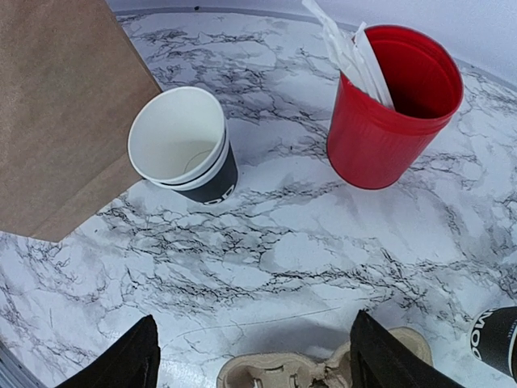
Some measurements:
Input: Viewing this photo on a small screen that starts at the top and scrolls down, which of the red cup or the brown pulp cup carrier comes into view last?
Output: the brown pulp cup carrier
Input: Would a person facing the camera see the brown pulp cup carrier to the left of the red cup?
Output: no
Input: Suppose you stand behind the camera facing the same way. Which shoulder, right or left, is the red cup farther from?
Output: left
